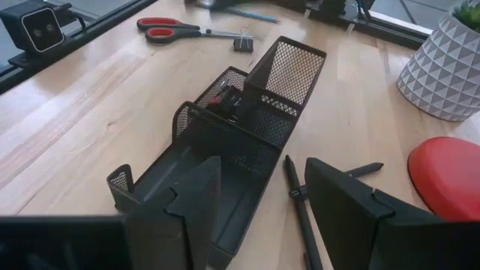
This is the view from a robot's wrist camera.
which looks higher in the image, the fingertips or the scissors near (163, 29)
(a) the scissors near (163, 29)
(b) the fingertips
(a)
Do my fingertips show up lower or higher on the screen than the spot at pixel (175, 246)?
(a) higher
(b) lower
(a)
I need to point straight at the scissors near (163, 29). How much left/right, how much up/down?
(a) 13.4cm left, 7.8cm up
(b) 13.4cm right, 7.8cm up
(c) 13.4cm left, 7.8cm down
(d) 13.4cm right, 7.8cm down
(a)
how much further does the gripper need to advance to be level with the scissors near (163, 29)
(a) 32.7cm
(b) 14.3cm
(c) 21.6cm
(a)
